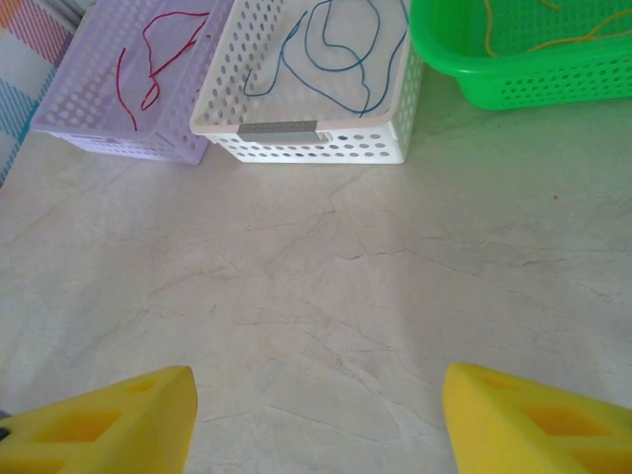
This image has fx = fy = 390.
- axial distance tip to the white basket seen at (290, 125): 26.8 centimeters
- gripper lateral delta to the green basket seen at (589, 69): right by 18.4 centimeters
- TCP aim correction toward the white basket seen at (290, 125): left by 2.0 centimeters / up by 1.3 centimeters
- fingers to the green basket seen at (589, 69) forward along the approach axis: 21.4 centimeters
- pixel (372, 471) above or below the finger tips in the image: below
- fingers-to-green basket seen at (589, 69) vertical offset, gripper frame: up by 6.0 centimeters
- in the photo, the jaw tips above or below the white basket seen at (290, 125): below
